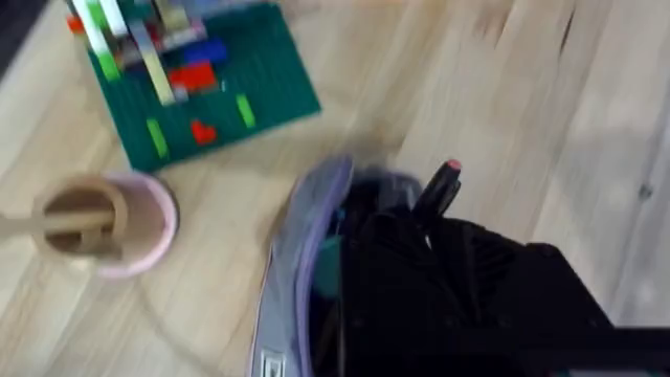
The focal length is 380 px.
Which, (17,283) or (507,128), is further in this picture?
(507,128)

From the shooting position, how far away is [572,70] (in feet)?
1.168

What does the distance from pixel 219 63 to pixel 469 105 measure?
8.65 inches

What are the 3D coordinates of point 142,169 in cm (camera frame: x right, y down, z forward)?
(-15.0, -1.8, 30.2)

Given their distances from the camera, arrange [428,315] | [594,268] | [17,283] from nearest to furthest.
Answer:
[428,315] → [17,283] → [594,268]

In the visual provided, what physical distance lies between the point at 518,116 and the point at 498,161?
0.154 feet

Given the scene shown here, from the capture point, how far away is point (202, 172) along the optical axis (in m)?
0.310

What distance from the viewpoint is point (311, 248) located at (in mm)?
205

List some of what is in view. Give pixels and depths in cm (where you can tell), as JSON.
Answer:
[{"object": "pink-rimmed cup", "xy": [99, 222], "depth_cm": 24.3}, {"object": "green brick plate", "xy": [225, 132], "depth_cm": 31.2}, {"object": "black pen", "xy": [437, 189]}]

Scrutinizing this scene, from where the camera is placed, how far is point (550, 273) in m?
0.147

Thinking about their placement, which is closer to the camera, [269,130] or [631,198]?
[269,130]

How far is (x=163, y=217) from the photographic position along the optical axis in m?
0.287

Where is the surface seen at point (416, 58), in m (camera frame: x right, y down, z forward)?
(0.075, -0.120, 0.341)

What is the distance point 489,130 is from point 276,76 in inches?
7.58

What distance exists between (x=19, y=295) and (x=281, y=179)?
21.4 centimetres

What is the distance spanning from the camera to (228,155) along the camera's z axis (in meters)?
0.313

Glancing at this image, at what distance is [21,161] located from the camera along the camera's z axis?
0.297 metres

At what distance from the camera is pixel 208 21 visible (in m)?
0.304
